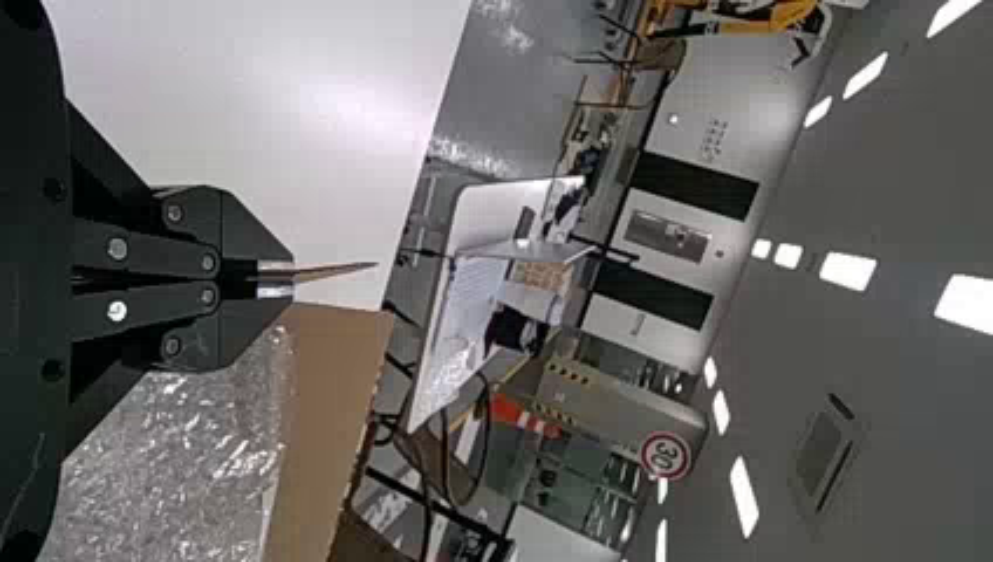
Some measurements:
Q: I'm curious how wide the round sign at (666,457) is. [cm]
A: 43.5cm
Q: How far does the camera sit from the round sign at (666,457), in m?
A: 4.615m
